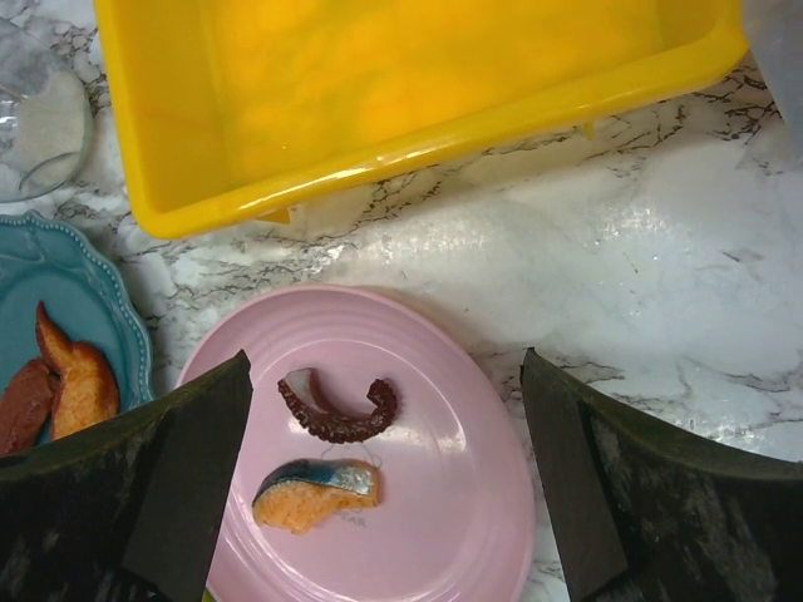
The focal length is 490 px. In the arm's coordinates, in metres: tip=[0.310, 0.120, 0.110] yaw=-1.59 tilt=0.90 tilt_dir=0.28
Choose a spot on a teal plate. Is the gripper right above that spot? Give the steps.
Teal plate: at (52, 266)
Spot straight below the gripper: (450, 344)
Gap right in the picture ≈ -0.268 m
Gap up in the picture ≈ 0.043 m
Picture right, in the arm's axes = (cos(yaw), sin(yaw)) = (cos(-1.59), sin(-1.59)) = (-0.019, -1.000)
Picture up, in the arm's axes = (-sin(yaw), cos(yaw)) = (1.000, -0.019)
Move = gap right × picture right + gap up × picture up = -0.268 × (-0.019, -1.000) + 0.043 × (1.000, -0.019) = (0.048, 0.267) m
Goal = tip + move = (0.310, 0.120) + (0.048, 0.267) = (0.358, 0.387) m
Distance to move = √(0.048² + 0.267²) = 0.271 m
Lined up (within 0.02 m)? 0.271 ≥ 0.02, so no
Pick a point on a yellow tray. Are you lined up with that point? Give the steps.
Yellow tray: at (257, 107)
Spot straight below the gripper: (450, 344)
Gap right in the picture ≈ -0.111 m
Gap up in the picture ≈ 0.125 m
Picture right, in the arm's axes = (cos(yaw), sin(yaw)) = (cos(-1.59), sin(-1.59)) = (-0.019, -1.000)
Picture up, in the arm's axes = (-sin(yaw), cos(yaw)) = (1.000, -0.019)
Move = gap right × picture right + gap up × picture up = -0.111 × (-0.019, -1.000) + 0.125 × (1.000, -0.019) = (0.127, 0.109) m
Goal = tip + move = (0.310, 0.120) + (0.127, 0.109) = (0.437, 0.229) m
Distance to move = √(0.127² + 0.109²) = 0.167 m
Lined up (within 0.02 m)? 0.167 ≥ 0.02, so no
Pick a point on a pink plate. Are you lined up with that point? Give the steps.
Pink plate: at (447, 536)
Spot straight below the gripper: (450, 344)
Gap right in the picture ≈ -0.009 m
Gap up in the picture ≈ -0.098 m
Picture right, in the arm's axes = (cos(yaw), sin(yaw)) = (cos(-1.59), sin(-1.59)) = (-0.019, -1.000)
Picture up, in the arm's axes = (-sin(yaw), cos(yaw)) = (1.000, -0.019)
Move = gap right × picture right + gap up × picture up = -0.009 × (-0.019, -1.000) + (-0.098) × (1.000, -0.019) = (-0.098, 0.011) m
Goal = tip + move = (0.310, 0.120) + (-0.098, 0.011) = (0.212, 0.131) m
Distance to move = √((-0.098)² + 0.011²) = 0.099 m
Lined up (within 0.02 m)? 0.099 ≥ 0.02, so no
